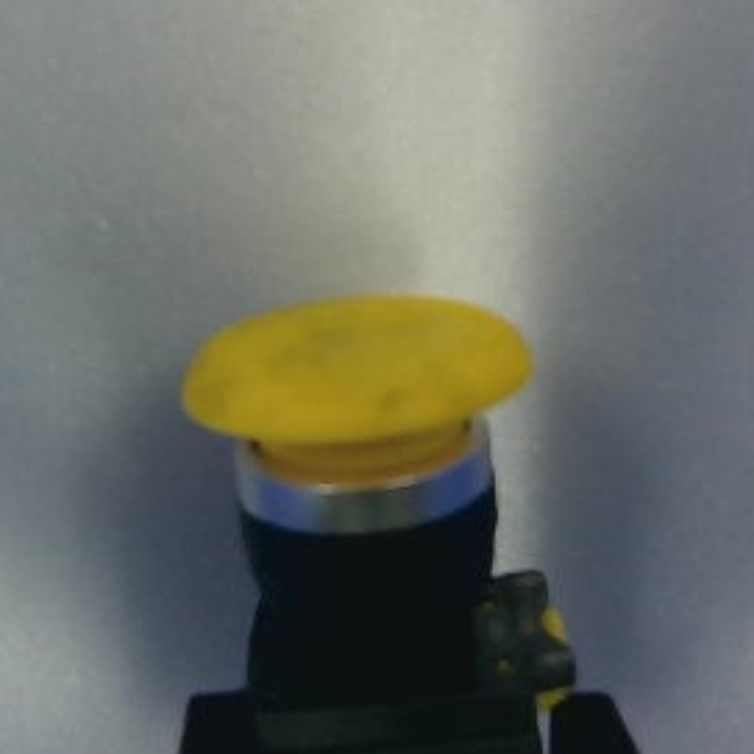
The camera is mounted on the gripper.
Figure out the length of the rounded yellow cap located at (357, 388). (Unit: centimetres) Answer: about 3.9cm
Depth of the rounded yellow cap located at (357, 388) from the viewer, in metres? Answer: about 0.143m
